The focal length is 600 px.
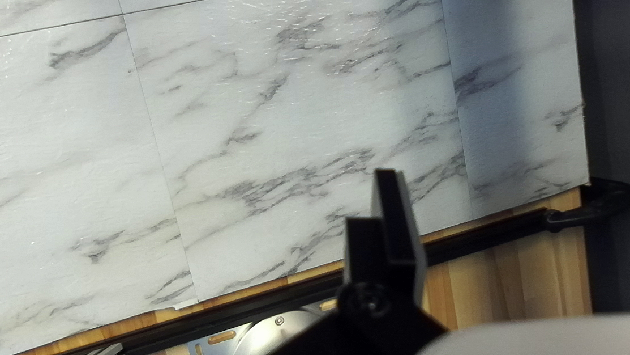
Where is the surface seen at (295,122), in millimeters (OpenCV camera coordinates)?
(-19, -53, 578)

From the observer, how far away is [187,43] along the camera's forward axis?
1.766ft

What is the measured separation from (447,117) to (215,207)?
0.256 meters

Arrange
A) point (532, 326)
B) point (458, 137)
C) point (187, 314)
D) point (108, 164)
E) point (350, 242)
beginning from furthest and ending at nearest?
point (458, 137)
point (187, 314)
point (108, 164)
point (350, 242)
point (532, 326)

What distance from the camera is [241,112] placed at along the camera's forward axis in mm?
562

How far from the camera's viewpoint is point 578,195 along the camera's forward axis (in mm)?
686

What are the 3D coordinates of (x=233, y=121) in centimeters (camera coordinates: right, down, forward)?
(-7.7, -5.2, 56.1)

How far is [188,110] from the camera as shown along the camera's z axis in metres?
0.548

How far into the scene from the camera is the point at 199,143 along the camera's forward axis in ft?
1.823

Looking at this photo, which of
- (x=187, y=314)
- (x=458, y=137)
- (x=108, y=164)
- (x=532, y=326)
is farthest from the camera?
(x=458, y=137)

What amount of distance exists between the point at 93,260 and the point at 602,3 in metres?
0.584

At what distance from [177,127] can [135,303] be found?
0.171 m

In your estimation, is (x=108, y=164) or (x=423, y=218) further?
(x=423, y=218)

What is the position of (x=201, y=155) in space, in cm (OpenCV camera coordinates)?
(-10.6, -2.1, 55.8)

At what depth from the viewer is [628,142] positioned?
665mm

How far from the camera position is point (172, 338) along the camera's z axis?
1.859ft

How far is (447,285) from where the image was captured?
66.2 cm

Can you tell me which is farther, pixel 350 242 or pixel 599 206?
pixel 599 206

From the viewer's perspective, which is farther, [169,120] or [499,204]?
[499,204]

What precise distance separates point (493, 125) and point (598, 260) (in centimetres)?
23.1

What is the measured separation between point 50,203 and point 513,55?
0.481 metres

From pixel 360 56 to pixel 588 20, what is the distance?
0.268 meters

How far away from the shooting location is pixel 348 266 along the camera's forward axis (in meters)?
0.123
